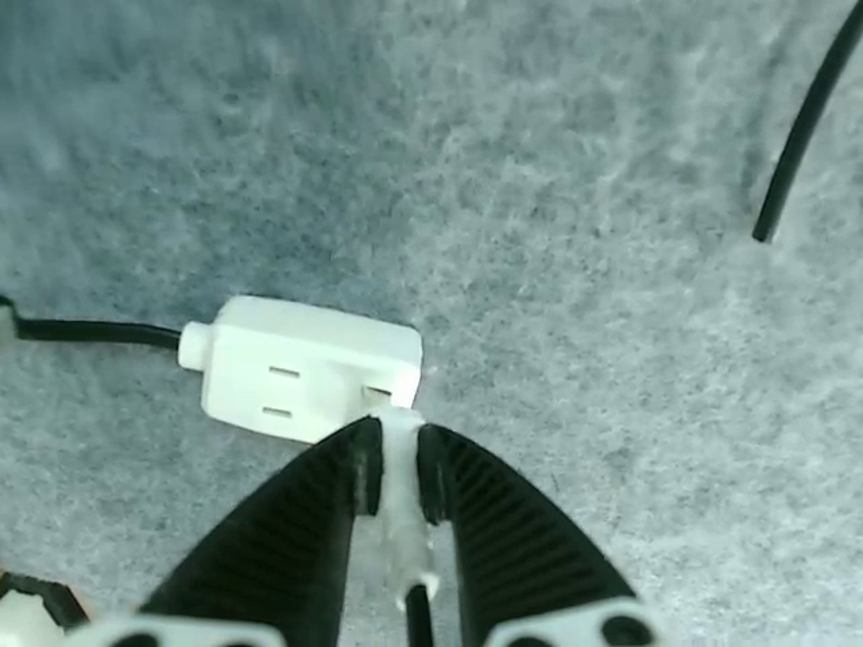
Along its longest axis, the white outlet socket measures 5.5 centimeters.
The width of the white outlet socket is 3.2 centimeters.
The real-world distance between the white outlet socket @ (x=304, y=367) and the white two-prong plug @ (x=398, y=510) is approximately 4.2 centimeters.
